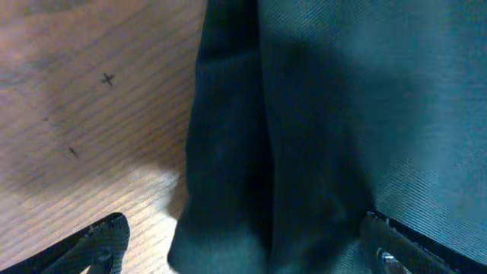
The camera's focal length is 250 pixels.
lateral/vertical alignment correction for the dark fabric near (337, 133)
A. right 3.6cm; up 3.2cm
B. right 3.6cm; down 3.2cm
C. left 3.6cm; down 3.2cm
D. left 3.6cm; up 3.2cm
-> A
What's the z-distance of the dark fabric near (337, 133) from the camera?
A. 9.4cm
B. 13.6cm
-> A
